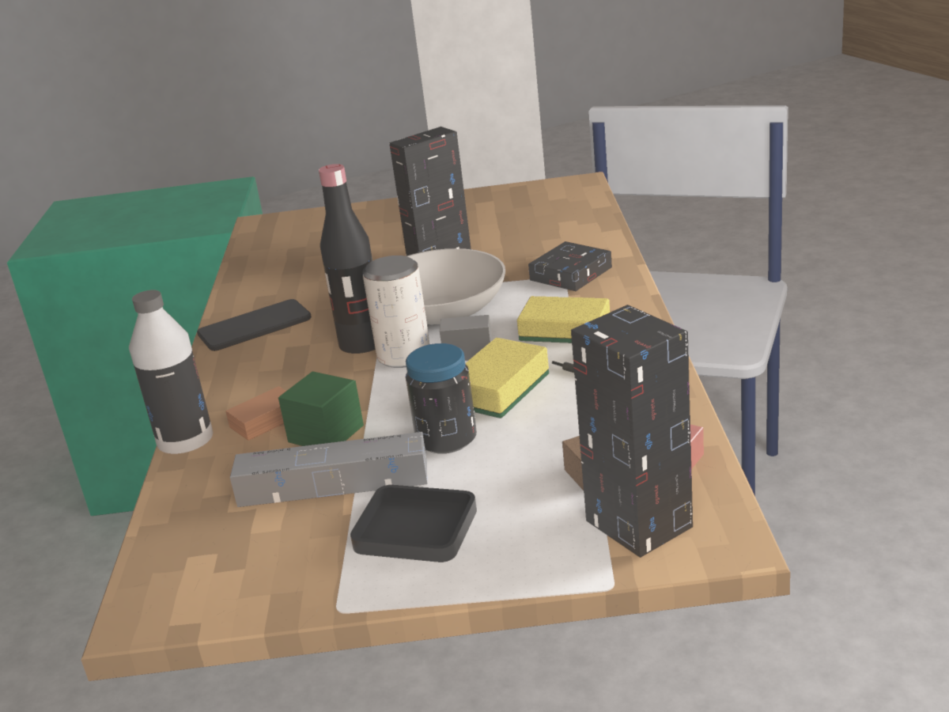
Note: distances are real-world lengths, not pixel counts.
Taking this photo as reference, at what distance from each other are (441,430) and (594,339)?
27.9 centimetres

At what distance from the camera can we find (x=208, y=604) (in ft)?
3.385

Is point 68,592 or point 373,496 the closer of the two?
point 373,496

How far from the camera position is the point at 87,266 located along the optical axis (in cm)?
253.5

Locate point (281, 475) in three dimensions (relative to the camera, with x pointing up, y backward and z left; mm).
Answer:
(-119, -1144, 192)

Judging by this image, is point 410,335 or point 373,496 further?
point 410,335

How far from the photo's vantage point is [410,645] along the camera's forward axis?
7.583ft

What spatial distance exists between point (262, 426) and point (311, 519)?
188 millimetres

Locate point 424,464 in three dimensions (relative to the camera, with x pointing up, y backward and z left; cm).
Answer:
(-10.9, -114.6, 5.0)

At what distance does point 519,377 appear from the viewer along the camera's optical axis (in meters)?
1.270

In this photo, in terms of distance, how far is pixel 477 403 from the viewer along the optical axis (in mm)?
1262

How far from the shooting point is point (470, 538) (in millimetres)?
1073

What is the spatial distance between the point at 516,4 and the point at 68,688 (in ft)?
5.607

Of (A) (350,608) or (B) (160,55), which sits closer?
(A) (350,608)

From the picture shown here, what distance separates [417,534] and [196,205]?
1.809m

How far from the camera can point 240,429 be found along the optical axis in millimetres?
1280

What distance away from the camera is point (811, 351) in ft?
10.396
